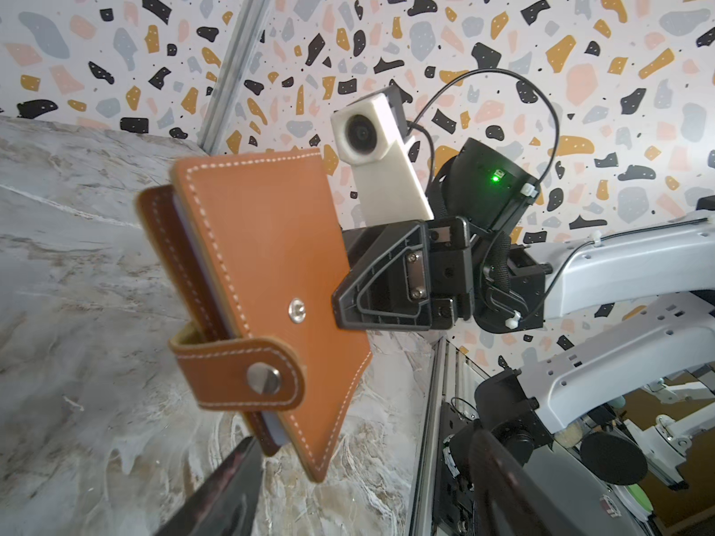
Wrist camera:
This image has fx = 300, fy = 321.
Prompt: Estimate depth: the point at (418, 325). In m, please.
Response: 0.18 metres

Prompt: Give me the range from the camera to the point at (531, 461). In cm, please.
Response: 54 centimetres

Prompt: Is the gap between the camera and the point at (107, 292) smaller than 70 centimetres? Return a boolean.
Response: true

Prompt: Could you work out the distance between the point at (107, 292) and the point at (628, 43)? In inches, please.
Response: 33 inches

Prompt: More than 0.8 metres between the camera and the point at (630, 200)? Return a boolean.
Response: false

